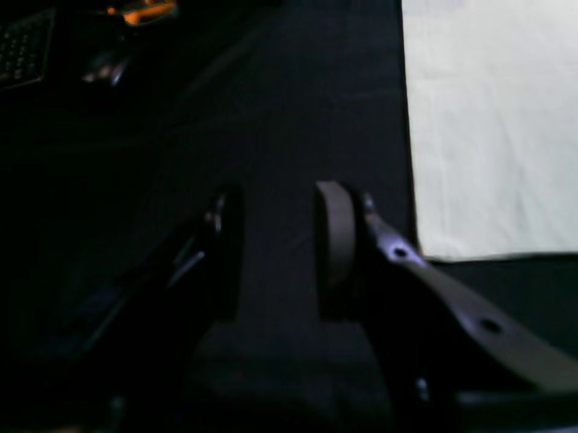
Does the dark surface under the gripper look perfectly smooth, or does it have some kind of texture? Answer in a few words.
Faint creases and wrinkles
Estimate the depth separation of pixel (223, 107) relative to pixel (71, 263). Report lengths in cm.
about 4.2 centimeters
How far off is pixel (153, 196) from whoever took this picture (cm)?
about 28.6 centimeters
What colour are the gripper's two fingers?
The gripper's fingers are black.
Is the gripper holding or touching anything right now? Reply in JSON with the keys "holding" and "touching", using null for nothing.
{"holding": null, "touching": null}
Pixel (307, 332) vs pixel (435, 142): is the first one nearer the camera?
yes
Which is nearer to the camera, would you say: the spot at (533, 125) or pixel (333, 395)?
pixel (333, 395)
